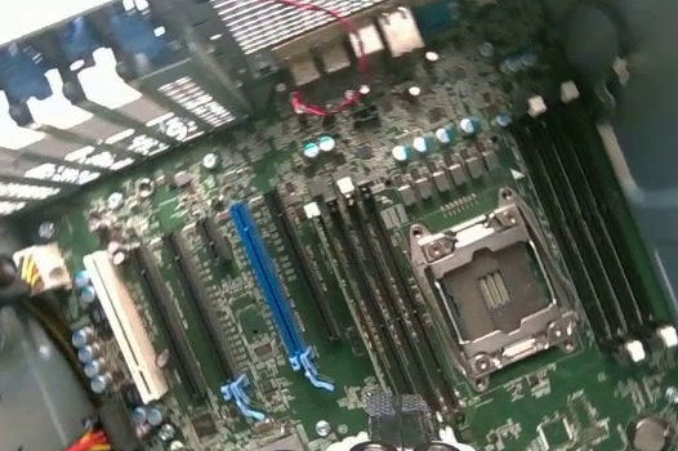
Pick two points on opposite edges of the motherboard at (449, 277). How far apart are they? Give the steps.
Real span ~ 31.0 cm
Edges: (129, 417), (624, 202)
Span in the image = sqrt((624 - 129)**2 + (417 - 202)**2) = 540 px
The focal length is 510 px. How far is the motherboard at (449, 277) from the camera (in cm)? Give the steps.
Depth = focal length * real span / span in the image = 510 * 31.0 / 540 = 29.3 cm
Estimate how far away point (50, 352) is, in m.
0.277
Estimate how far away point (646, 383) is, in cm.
29.9
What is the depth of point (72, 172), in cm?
25.5
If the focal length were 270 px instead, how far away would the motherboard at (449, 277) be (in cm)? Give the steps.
Depth = focal length * real span / span in the image = 270 * 31.0 / 540 = 15.5 cm
